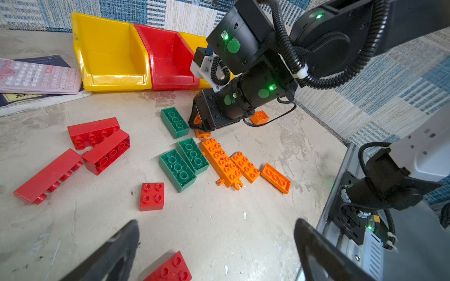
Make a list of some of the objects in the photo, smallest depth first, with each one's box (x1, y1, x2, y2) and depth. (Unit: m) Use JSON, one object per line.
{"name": "red toy brick", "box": [14, 149, 83, 204], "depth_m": 0.175}
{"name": "red toy brick", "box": [82, 129, 130, 175], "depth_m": 0.217}
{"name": "red toy brick", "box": [140, 183, 165, 211], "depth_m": 0.227}
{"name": "red toy brick", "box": [68, 117, 120, 150], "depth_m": 0.235}
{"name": "green toy brick", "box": [159, 149, 196, 192], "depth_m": 0.264}
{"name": "green toy brick", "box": [177, 138, 209, 176], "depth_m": 0.304}
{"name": "green toy brick", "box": [161, 107, 190, 139], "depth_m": 0.317}
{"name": "yellow plastic bin", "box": [72, 12, 152, 91], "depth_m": 0.410}
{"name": "red plastic bin", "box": [135, 24, 200, 90], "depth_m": 0.507}

